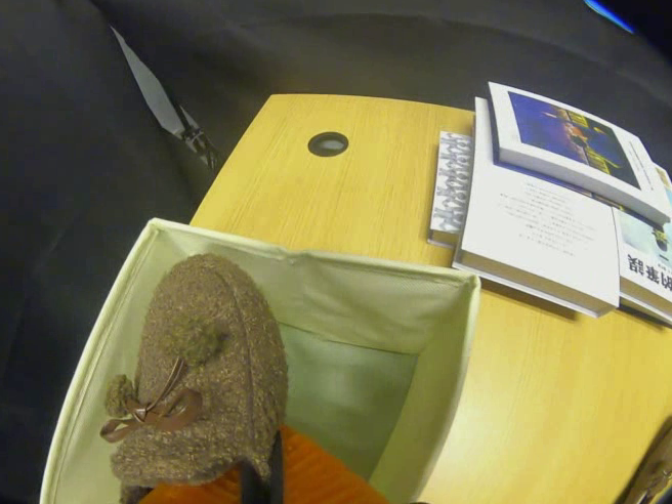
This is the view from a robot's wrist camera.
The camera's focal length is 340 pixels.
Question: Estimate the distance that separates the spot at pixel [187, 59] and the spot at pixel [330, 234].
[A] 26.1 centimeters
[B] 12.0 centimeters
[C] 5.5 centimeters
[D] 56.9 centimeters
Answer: [D]

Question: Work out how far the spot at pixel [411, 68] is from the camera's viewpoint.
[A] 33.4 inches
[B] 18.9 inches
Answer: [B]

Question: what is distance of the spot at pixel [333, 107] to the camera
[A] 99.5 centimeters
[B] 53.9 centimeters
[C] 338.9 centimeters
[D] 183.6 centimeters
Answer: [B]

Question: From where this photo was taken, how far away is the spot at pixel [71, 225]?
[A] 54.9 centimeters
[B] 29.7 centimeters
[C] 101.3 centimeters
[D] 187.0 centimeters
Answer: [A]

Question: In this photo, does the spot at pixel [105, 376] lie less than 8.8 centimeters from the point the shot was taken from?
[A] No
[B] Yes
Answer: [A]

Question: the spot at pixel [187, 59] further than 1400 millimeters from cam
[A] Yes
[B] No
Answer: [B]

